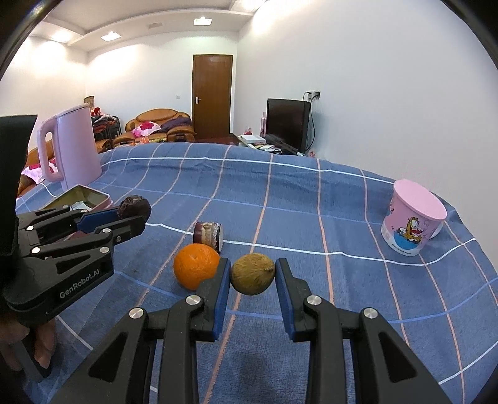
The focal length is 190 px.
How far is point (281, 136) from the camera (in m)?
1.747
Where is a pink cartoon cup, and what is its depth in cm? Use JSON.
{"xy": [412, 228], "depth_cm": 19.1}
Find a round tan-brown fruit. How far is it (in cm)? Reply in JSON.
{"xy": [253, 273], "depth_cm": 10.8}
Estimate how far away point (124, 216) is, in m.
0.148
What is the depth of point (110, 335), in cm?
4.6
